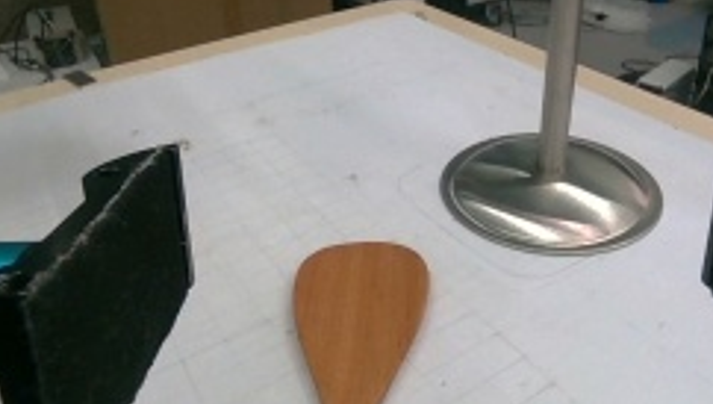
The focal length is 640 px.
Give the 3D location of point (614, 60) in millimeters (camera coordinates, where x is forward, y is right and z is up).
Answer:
(2266, 941, 516)

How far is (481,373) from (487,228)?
0.112 metres

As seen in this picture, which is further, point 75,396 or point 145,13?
point 145,13

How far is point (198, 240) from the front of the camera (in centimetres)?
41.8

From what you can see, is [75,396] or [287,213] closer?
[75,396]

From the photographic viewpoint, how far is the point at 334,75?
630 mm

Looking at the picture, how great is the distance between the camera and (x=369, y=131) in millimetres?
526

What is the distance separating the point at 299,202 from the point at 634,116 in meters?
0.288

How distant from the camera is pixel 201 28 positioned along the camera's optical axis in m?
2.009

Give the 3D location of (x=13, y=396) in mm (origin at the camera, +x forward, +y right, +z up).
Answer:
(66, -34, -19)

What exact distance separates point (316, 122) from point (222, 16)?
1.608 metres

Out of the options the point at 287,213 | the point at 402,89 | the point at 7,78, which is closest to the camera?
the point at 287,213

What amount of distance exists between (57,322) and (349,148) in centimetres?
44.1

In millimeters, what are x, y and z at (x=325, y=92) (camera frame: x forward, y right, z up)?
(596, -28, 103)

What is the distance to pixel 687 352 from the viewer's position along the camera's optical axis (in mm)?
313

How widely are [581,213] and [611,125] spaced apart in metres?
0.142

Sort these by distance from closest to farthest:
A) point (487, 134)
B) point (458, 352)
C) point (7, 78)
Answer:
1. point (458, 352)
2. point (487, 134)
3. point (7, 78)

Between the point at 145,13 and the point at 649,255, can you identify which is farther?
the point at 145,13

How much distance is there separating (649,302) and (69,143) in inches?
18.11

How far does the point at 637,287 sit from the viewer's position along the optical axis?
35.2 cm

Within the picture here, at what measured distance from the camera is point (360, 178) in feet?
1.531

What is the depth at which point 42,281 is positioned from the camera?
65mm

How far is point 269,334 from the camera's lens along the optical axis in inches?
13.57
